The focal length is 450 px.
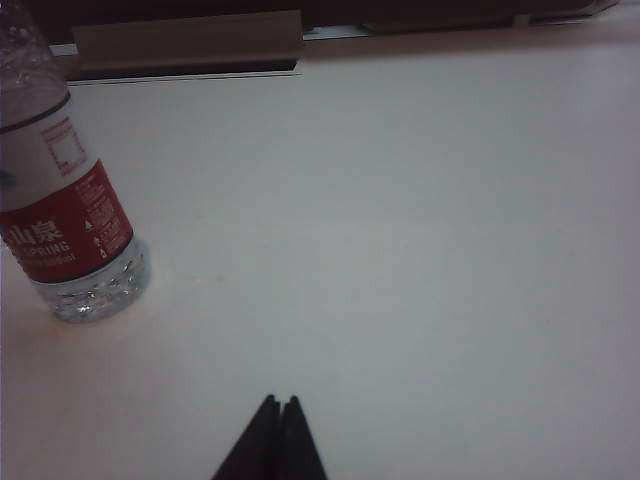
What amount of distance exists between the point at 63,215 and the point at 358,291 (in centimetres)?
17.1

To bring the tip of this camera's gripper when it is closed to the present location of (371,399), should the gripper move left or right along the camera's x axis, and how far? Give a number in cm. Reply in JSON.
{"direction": "right", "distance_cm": 3.2}

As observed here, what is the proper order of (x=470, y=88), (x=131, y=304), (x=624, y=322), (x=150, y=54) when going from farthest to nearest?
(x=150, y=54)
(x=470, y=88)
(x=131, y=304)
(x=624, y=322)

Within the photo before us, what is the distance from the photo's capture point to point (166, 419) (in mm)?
227

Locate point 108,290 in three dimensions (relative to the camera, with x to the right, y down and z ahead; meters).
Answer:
(-0.134, 0.032, 0.281)

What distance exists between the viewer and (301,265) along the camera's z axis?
308mm

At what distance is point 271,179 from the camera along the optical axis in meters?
0.404

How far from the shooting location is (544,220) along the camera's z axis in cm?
32.3

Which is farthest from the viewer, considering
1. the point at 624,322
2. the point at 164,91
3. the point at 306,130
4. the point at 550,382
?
the point at 164,91

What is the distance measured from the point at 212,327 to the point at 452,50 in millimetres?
538

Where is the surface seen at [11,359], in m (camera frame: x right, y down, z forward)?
(-0.184, 0.071, 0.267)

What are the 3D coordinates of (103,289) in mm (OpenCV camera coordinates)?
(-135, 31, 278)

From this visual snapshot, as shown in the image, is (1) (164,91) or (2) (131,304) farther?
(1) (164,91)

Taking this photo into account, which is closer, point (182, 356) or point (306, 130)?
point (182, 356)

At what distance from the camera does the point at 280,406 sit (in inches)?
8.94

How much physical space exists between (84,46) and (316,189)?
58.6cm

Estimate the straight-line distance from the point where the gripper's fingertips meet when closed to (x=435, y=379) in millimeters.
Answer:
154

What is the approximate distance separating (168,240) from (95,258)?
0.084m

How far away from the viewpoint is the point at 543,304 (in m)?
0.263

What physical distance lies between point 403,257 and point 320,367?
101mm

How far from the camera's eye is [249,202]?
1.239ft

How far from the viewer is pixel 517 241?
0.308m

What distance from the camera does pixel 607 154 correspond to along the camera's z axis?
1.260 feet

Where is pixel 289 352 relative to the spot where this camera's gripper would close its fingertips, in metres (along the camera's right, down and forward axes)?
(-0.011, 0.026, 0.157)

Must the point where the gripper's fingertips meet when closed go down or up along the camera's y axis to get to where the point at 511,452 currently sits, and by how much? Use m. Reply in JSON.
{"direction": "down", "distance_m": 0.056}

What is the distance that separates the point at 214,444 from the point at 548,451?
15.0cm

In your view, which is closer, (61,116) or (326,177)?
(61,116)
